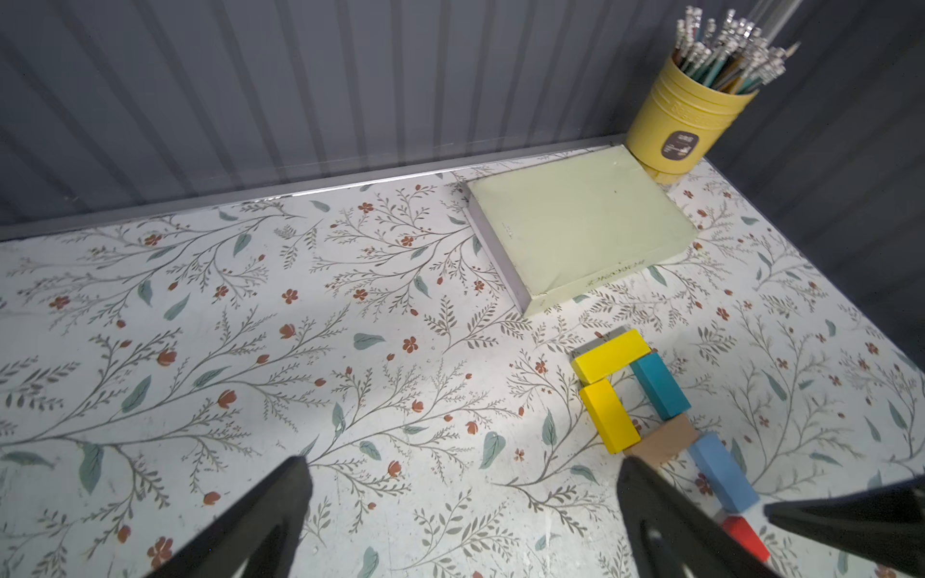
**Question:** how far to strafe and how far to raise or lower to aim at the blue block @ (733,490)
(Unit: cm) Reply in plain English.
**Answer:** Adjust 25.0 centimeters right and 20.2 centimeters down.

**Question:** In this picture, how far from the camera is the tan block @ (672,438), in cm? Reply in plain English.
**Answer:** It's about 31.5 centimeters away.

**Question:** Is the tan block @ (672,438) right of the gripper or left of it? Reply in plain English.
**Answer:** That's right.

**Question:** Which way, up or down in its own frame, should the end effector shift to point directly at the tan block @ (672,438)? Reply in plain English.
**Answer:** Move the gripper down.

